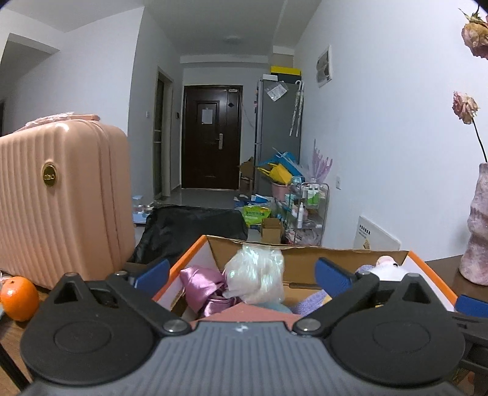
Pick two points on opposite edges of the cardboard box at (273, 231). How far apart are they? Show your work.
Actual size ≈ 20.1 cm
Edge pixels: (260, 231), (283, 231)
Size in pixels = 283 - 260 = 23 px
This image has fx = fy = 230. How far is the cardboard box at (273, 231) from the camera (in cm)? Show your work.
Distance from the camera = focal length · actual size / size in pixels = 230 · 20.1 / 23 = 201.0 cm
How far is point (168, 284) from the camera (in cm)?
21.4
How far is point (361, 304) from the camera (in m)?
0.073
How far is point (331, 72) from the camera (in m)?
1.600
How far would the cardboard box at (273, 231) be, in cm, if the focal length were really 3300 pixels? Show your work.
Distance from the camera = focal length · actual size / size in pixels = 3300 · 20.1 / 23 = 2883.9 cm
